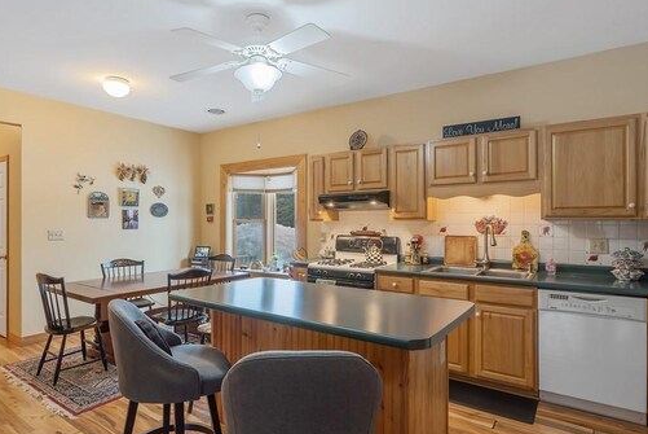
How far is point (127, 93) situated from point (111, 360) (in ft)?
8.80

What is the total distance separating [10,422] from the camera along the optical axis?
2.54 metres

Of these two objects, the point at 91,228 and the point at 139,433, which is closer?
the point at 139,433

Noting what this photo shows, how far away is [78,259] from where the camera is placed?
4519mm

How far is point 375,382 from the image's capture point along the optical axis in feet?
4.05

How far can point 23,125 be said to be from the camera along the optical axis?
406 cm

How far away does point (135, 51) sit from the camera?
3071 mm

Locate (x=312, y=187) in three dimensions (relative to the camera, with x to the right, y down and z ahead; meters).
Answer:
(-0.15, -0.34, 4.54)

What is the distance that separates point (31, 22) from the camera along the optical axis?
8.51ft

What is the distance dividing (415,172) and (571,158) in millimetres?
1246

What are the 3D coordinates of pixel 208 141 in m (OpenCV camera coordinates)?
(-1.80, -1.16, 5.99)

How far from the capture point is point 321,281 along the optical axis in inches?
157

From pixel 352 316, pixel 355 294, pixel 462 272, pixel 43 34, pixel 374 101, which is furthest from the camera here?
pixel 374 101

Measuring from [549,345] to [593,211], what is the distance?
3.45 ft

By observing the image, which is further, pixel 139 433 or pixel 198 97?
pixel 198 97

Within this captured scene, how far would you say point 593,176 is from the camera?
3.04 m

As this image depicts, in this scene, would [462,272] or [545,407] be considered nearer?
[545,407]

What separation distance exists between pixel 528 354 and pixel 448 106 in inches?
92.4

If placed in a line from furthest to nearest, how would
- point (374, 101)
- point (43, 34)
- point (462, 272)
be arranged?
point (374, 101) → point (462, 272) → point (43, 34)

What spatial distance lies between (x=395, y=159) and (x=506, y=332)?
185cm

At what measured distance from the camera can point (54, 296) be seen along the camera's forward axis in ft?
12.0

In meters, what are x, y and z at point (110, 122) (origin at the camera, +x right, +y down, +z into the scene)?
(-2.74, -1.21, 4.87)

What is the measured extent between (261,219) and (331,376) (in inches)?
186
